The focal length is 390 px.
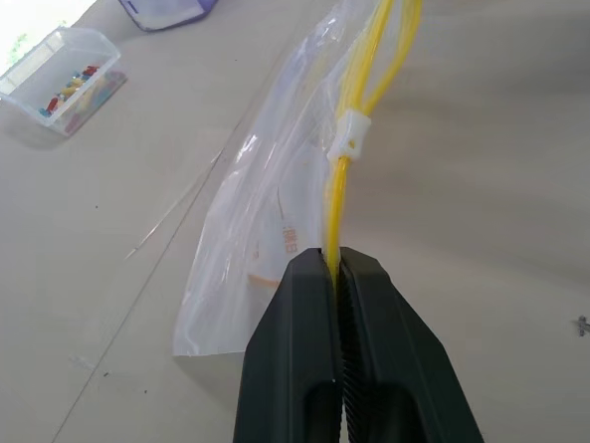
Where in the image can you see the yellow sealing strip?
(336, 201)

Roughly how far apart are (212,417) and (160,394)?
32 millimetres

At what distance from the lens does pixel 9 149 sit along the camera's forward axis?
0.389 metres

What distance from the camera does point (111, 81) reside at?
1.212ft

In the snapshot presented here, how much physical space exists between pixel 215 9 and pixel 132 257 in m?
0.278

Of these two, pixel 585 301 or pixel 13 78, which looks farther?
pixel 13 78

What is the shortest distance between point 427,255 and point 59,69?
398mm

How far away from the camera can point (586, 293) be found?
137mm

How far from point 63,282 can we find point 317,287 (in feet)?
0.786

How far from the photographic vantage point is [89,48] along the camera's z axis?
377 mm

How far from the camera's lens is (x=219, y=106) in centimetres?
29.6

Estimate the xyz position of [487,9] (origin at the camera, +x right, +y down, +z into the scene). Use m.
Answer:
(0.119, -0.132, 0.244)

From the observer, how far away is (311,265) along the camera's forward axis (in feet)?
0.267

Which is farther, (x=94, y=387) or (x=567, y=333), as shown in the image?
(x=94, y=387)

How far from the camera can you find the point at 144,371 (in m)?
0.194

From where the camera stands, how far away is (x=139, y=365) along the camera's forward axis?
0.646 feet

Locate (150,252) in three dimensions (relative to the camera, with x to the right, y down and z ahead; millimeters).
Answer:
(-89, 19, 239)

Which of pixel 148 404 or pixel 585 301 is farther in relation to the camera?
pixel 148 404
